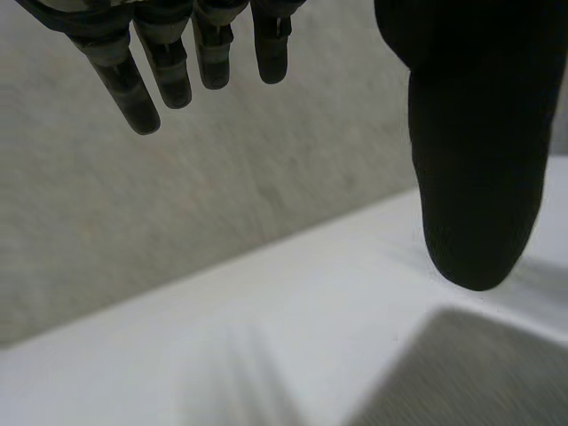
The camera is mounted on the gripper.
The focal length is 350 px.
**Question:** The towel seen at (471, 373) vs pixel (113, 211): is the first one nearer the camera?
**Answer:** yes

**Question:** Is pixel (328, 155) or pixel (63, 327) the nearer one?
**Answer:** pixel (63, 327)

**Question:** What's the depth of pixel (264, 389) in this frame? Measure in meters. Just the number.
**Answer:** 0.340

